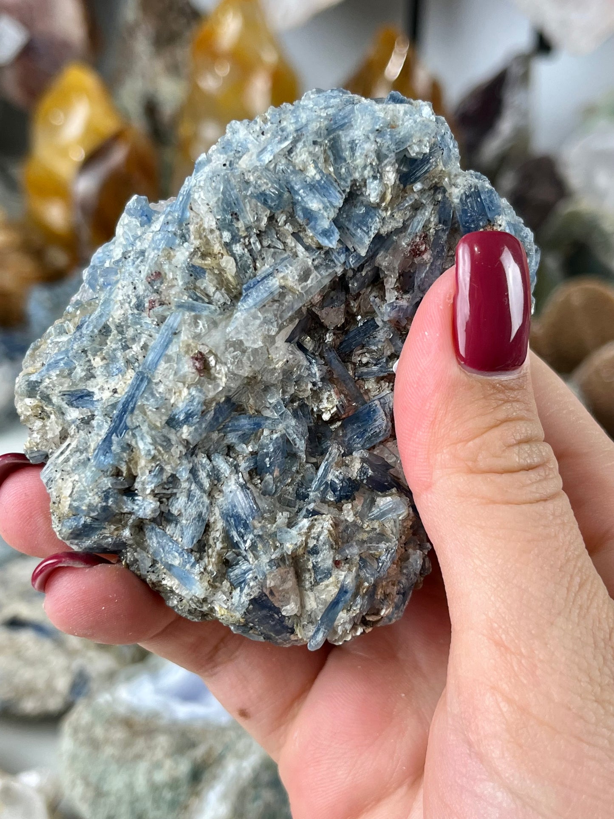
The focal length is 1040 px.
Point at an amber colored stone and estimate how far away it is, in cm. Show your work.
Pixel: (70, 153)
Endpoints: (77, 261), (85, 66)
Apparent size = √((85 - 77)² + (261 - 66)²) = 195 px
Real size ≈ 7.2 cm
Depth = focal length × real size / apparent size = 1040 × 7.2 / 195 = 38.4 cm
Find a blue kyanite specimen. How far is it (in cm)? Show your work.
Pixel: (258, 369)
Endpoints: (177, 610), (357, 98)
Apparent size = √((357 - 177)² + (610 - 98)²) = 543 px
Real size ≈ 10.2 cm
Depth = focal length × real size / apparent size = 1040 × 10.2 / 543 = 19.5 cm
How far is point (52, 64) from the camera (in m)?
0.412
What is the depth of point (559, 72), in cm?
43.2
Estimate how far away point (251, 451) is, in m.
0.198
